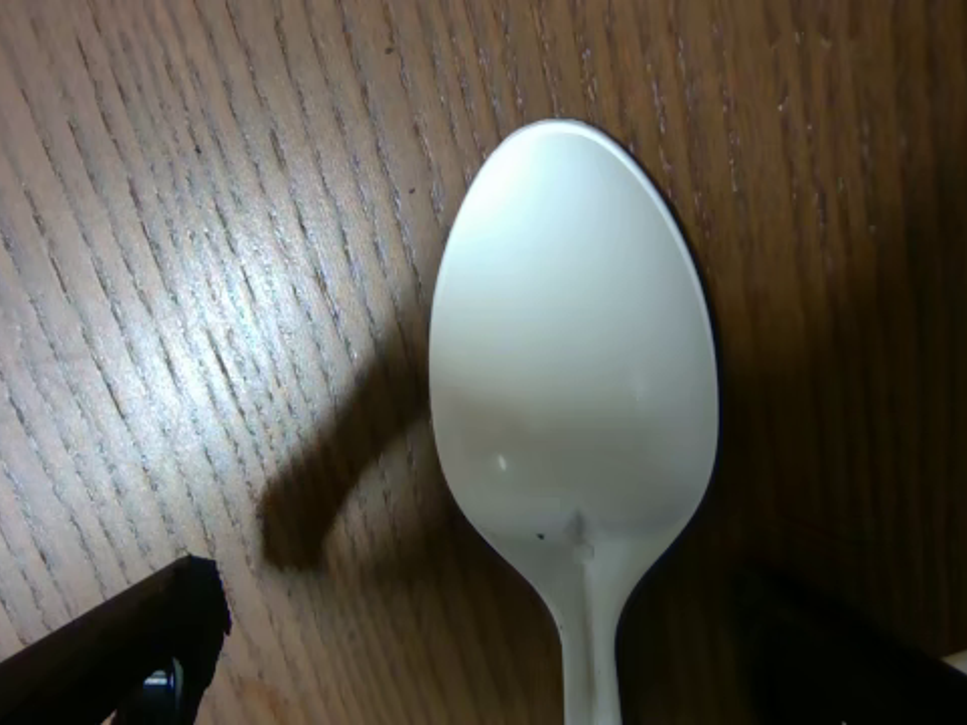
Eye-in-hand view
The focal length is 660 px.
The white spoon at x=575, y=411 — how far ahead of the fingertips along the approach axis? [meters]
That'd be 0.007 meters.
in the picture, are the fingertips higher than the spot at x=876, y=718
Yes.
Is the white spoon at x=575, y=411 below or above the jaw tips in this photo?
In the photo, the white spoon at x=575, y=411 is above the jaw tips.
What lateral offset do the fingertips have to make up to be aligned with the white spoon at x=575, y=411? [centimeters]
That's 1.5 centimeters to the right.
